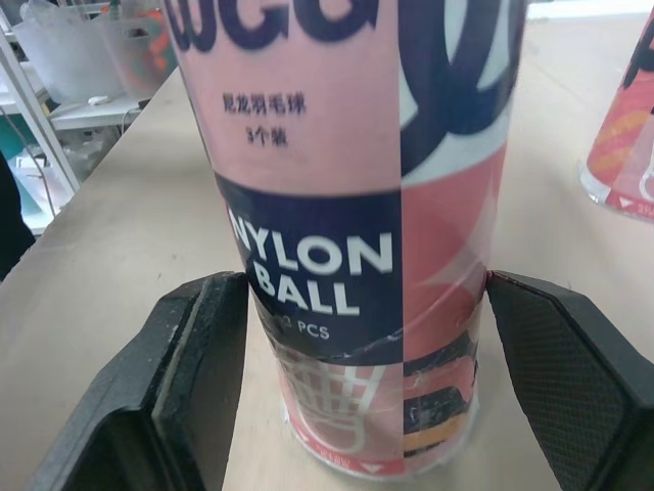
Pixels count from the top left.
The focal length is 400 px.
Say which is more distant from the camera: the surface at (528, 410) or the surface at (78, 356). The surface at (78, 356)
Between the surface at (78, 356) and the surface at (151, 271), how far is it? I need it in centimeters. 4.9 cm
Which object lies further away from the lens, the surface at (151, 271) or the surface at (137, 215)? The surface at (137, 215)
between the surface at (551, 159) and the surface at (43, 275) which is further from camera The surface at (551, 159)
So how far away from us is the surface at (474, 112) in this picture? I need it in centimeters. 6.1 cm
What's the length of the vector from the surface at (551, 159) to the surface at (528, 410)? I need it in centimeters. 21.4 cm
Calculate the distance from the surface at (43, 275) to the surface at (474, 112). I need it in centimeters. 21.5 cm
